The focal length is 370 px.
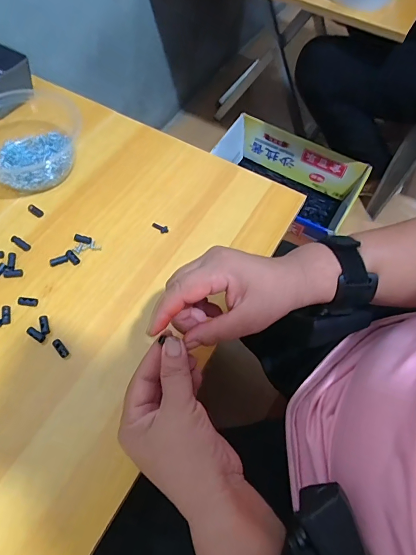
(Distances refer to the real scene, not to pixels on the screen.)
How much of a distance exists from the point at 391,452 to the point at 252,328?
12.7 cm

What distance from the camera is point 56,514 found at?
300 millimetres

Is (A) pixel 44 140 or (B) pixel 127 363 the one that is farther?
(A) pixel 44 140

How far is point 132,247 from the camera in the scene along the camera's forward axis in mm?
420

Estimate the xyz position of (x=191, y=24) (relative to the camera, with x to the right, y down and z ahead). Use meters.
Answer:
(-0.060, -0.916, 1.337)

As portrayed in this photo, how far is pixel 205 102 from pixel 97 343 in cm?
159.5

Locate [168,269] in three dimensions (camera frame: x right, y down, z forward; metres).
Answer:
(-0.043, -0.009, 0.406)

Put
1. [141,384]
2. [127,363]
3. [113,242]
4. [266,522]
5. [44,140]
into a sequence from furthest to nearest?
[44,140] > [113,242] > [127,363] > [141,384] > [266,522]

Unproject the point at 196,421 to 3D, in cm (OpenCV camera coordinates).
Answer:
(-0.8, 9.9, 25.6)

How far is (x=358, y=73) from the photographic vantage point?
2.473 feet

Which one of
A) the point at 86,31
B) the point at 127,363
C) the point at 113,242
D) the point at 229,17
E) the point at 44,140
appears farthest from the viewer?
the point at 229,17

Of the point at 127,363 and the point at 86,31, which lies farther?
the point at 86,31

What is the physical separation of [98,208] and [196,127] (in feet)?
2.972

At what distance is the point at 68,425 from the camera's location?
0.334 m

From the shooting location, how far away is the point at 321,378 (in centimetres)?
36.3

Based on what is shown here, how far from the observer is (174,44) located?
4.667ft

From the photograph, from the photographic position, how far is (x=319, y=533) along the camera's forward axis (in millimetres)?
226

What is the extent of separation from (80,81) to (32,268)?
63.8cm

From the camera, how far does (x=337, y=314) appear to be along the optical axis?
342mm

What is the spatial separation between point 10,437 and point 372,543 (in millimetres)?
299

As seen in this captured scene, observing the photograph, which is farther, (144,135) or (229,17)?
(229,17)

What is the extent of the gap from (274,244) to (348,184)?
68.6 cm

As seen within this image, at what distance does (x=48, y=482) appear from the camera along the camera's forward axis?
1.027 feet
